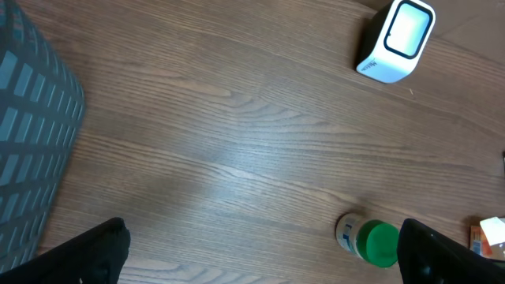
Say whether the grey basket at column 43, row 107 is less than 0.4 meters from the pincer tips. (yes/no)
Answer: yes
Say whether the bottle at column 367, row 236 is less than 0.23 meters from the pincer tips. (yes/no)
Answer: no
